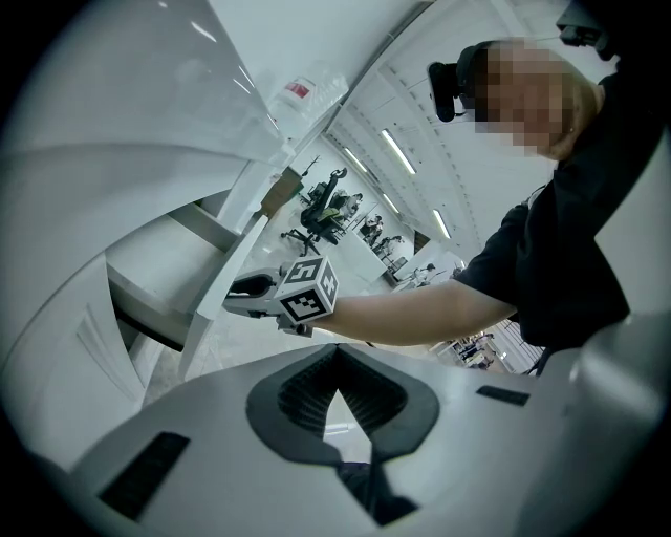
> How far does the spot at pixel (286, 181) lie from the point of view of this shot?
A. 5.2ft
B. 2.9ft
A. 5.2ft
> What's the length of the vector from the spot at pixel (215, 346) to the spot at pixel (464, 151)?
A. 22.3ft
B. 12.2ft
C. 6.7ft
B. 12.2ft
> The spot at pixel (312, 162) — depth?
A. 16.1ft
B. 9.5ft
A. 16.1ft
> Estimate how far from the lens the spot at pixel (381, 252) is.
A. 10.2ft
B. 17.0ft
B. 17.0ft
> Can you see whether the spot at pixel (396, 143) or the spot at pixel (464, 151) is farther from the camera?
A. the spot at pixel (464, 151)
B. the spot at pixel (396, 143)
B. the spot at pixel (396, 143)
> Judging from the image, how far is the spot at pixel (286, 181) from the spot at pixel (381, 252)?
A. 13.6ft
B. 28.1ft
A. 13.6ft
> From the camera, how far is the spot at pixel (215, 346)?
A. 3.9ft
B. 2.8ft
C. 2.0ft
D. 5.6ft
C. 2.0ft
